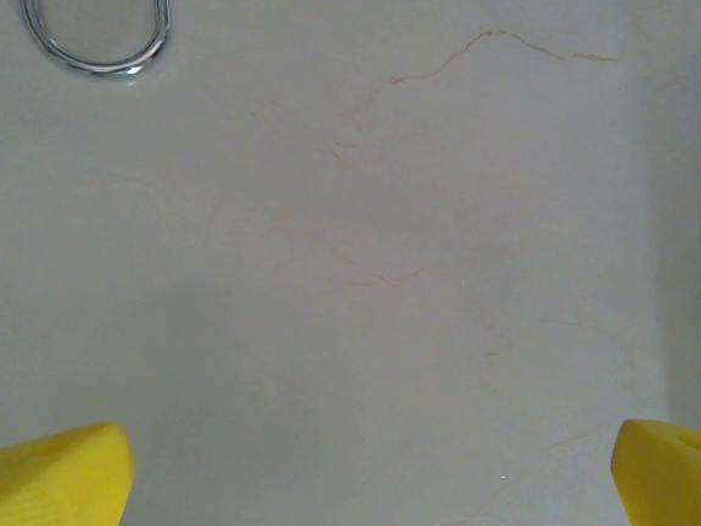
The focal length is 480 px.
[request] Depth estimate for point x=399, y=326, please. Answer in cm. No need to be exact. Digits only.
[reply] 17
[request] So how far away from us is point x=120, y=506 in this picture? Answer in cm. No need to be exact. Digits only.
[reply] 9
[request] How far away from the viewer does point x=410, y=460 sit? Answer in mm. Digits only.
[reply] 167
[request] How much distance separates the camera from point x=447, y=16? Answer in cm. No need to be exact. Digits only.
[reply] 19
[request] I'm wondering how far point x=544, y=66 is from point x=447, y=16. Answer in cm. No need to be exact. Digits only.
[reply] 5
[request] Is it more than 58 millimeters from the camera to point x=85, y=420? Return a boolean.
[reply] True
